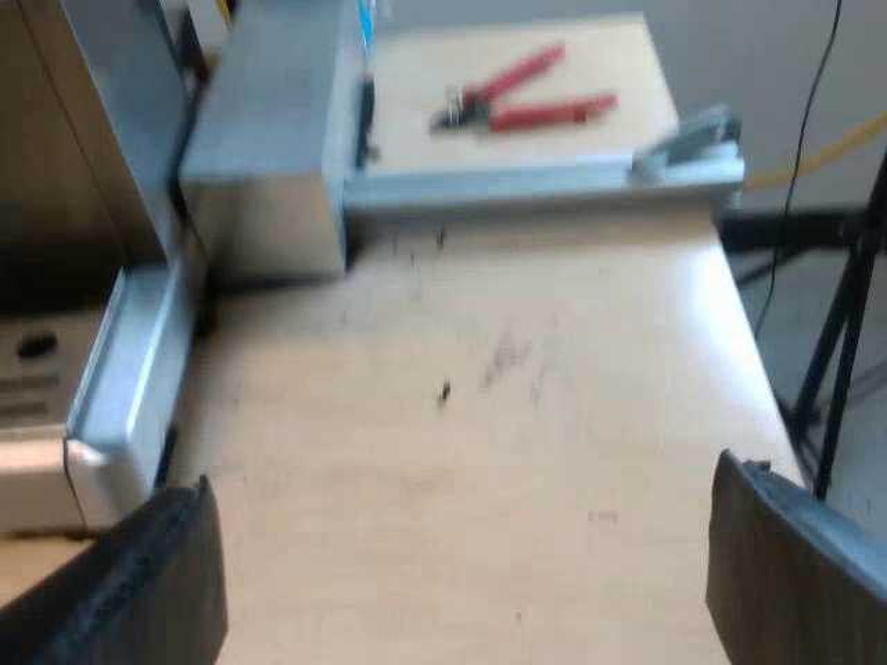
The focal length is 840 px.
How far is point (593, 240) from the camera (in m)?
0.52
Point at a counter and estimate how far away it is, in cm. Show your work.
Position in the image: (471, 416)
Opposite edges: (180, 438), (786, 438)
Size in the image = 786 - 180 = 606 px
Physical size ≈ 30.0 cm
Distance from the camera = focal length · physical size / size in the image = 840 · 30.0 / 606 = 41.6 cm
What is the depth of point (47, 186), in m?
0.41
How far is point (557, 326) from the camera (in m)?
0.47
